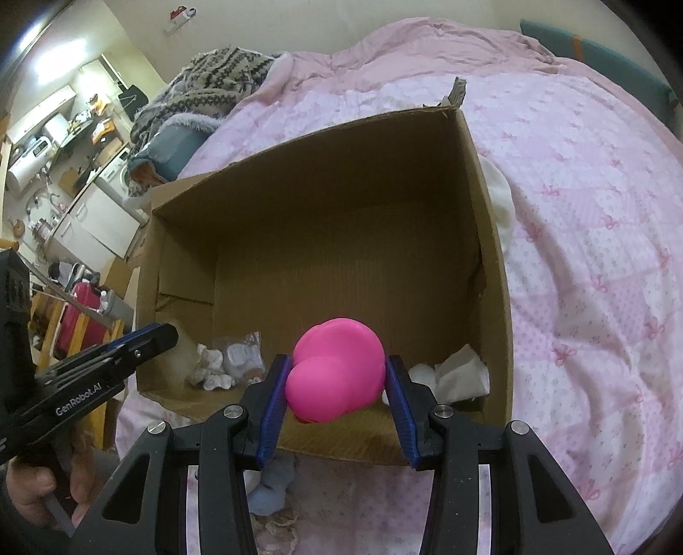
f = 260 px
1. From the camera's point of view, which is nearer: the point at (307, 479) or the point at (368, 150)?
The point at (368, 150) is in front.
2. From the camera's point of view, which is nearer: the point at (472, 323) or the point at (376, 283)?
The point at (472, 323) is in front.
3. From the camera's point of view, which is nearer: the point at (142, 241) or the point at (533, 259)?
The point at (533, 259) is in front.
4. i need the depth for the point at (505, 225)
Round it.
I'd say 8 in.
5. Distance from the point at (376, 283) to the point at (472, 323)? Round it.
That's roughly 3 in.
